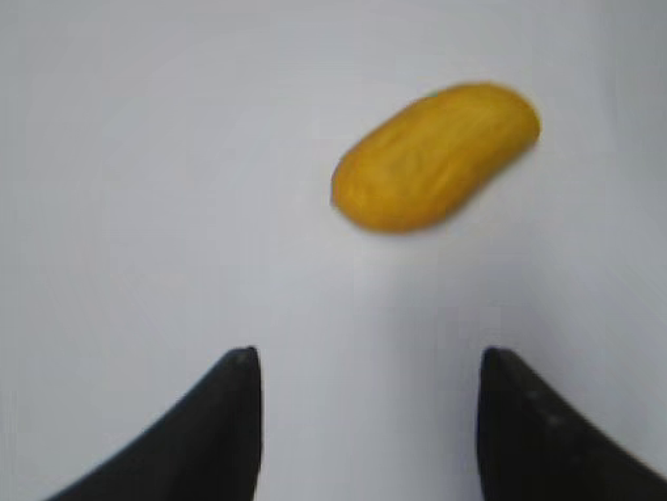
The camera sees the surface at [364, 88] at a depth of 374 mm.
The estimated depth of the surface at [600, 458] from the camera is 81 mm.
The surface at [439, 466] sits 353 mm from the camera.
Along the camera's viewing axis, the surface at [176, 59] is 391 mm out.
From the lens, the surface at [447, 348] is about 358 mm away.
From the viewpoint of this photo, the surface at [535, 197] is 358 mm away.
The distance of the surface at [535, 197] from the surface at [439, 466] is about 157 mm.
